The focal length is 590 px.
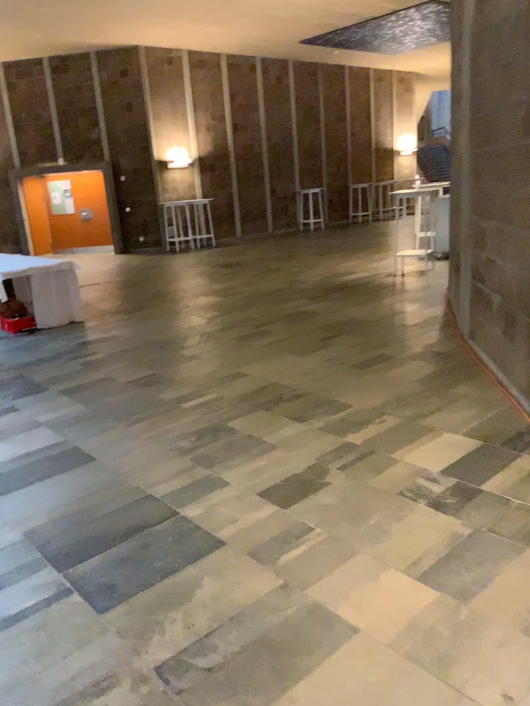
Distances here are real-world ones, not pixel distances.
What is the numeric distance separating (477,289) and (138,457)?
278 centimetres

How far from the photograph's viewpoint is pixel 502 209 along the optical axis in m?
3.75

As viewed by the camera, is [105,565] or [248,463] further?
[248,463]

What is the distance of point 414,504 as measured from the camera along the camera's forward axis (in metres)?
2.69

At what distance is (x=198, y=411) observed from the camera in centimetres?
400

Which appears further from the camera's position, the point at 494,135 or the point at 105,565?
the point at 494,135

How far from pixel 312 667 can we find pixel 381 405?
2215mm

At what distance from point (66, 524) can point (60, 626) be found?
71 centimetres

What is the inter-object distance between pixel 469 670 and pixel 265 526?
1052 mm

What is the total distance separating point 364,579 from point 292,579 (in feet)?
0.89

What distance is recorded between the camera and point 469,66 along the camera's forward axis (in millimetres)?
4406

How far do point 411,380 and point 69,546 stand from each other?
8.65 ft

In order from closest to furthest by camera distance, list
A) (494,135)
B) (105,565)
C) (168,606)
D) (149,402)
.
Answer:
(168,606) < (105,565) < (494,135) < (149,402)

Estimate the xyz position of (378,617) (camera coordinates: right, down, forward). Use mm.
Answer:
(392, 935, 2020)

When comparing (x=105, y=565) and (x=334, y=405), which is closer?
(x=105, y=565)

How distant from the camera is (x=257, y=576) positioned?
2.29 m

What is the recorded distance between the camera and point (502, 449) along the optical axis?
314 cm

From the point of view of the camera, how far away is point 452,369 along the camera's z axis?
174 inches

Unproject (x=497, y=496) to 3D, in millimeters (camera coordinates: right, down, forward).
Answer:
(1070, 694, 2705)

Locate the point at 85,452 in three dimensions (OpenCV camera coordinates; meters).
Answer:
(-1.06, 0.64, 3.51)

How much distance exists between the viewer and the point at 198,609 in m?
2.13

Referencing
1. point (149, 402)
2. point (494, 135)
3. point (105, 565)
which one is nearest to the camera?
point (105, 565)

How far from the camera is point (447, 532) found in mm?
2471
